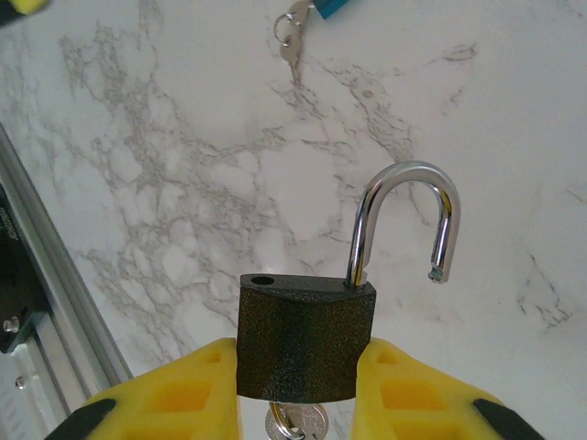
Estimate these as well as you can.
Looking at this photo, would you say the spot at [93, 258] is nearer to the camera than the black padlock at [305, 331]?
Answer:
no
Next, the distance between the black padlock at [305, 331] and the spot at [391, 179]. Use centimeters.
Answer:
4.0 cm
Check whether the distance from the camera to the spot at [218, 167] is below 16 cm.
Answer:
no
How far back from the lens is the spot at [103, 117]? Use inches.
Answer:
11.2 in
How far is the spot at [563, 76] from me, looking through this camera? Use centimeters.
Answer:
14.3 cm
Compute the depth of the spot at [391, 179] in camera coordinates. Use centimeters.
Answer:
8.4 cm
